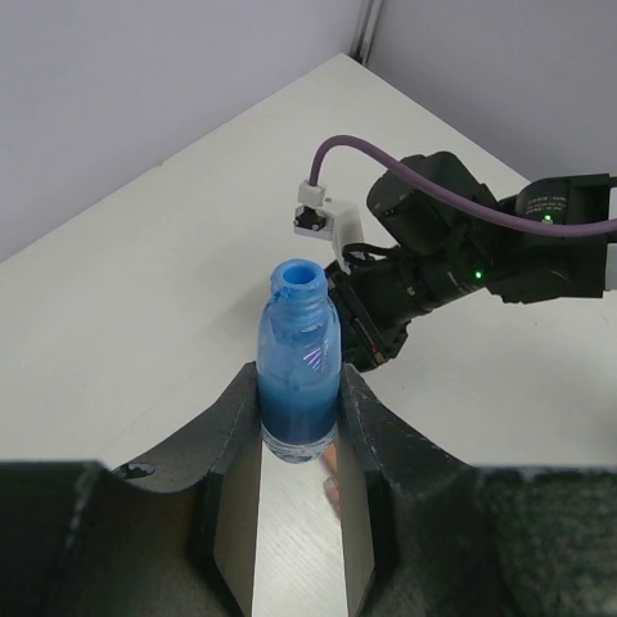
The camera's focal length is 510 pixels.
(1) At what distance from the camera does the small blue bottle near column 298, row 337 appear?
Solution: Roughly 0.106 m.
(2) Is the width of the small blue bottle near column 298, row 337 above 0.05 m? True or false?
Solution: False.
